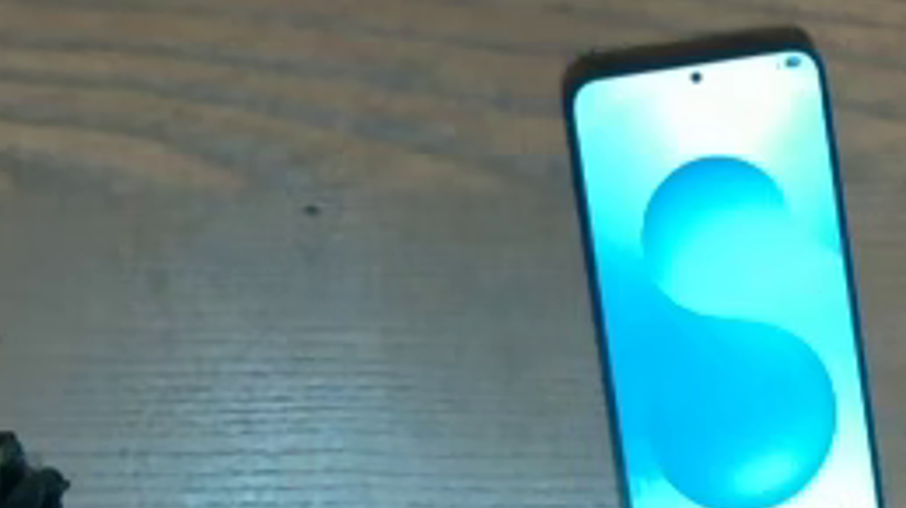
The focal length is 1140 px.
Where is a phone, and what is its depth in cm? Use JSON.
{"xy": [718, 257], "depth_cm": 32.0}
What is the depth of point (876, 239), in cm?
33.7
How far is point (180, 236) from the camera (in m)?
0.307
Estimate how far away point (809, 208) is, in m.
0.323
